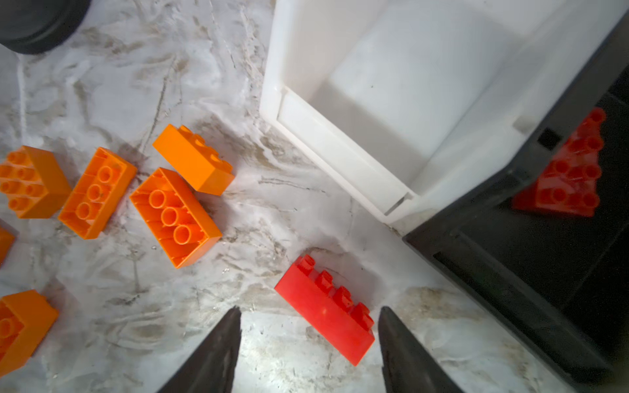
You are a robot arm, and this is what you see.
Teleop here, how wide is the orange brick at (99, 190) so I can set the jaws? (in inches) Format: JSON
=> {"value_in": 1.4}
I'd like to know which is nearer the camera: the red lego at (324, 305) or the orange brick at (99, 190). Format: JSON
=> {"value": "red lego"}
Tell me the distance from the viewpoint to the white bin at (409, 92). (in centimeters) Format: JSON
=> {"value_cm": 16.7}
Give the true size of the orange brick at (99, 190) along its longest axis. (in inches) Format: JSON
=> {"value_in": 2.6}
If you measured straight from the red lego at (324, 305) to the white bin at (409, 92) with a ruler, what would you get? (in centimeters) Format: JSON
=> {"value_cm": 15.5}
